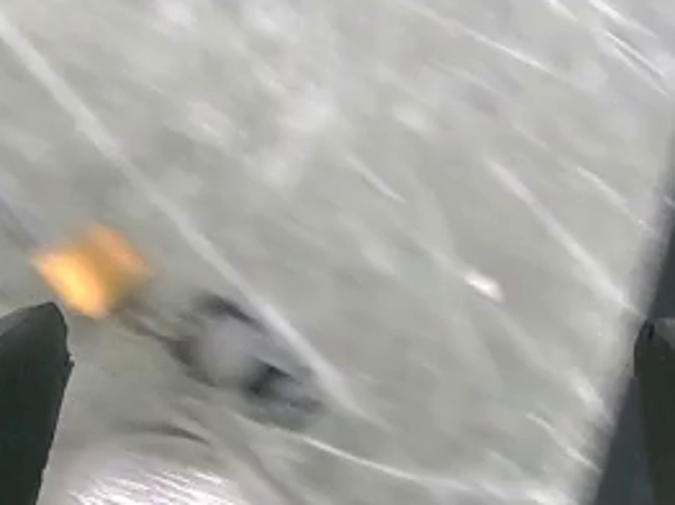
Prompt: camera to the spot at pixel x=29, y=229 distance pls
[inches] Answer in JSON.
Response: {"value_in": 15.3}

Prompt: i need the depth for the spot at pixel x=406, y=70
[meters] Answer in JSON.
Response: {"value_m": 0.455}

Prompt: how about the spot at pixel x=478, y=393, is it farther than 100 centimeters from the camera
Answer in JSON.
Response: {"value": false}

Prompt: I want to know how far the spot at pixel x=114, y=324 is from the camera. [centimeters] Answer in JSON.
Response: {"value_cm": 38.8}

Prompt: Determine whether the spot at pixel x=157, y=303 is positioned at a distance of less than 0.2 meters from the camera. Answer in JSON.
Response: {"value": false}

